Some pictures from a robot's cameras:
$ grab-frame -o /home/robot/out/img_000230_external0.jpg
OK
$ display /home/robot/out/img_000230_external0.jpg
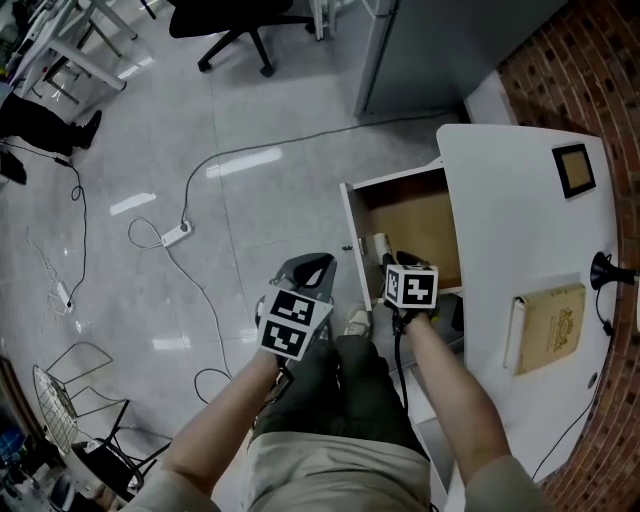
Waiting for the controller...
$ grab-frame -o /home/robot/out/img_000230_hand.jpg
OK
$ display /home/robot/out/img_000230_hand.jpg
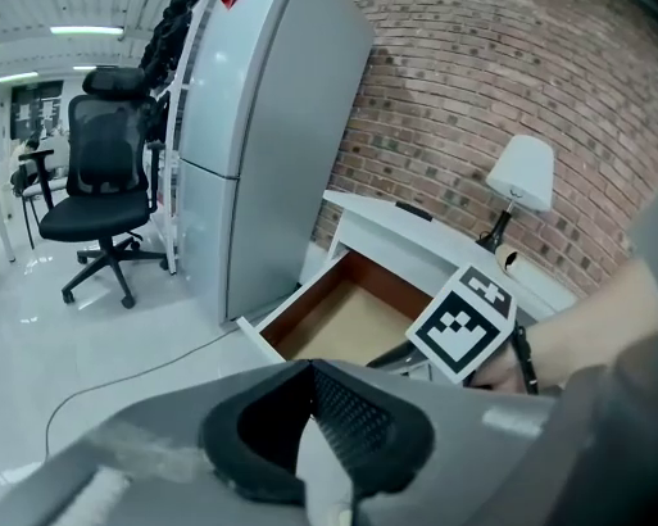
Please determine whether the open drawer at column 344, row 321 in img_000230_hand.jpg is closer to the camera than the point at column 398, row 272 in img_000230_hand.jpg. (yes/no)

No.

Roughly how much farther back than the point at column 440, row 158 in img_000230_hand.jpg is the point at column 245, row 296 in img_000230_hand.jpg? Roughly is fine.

About 177 mm further away.

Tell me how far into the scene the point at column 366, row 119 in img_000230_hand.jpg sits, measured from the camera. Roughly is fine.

Its depth is about 785 mm.

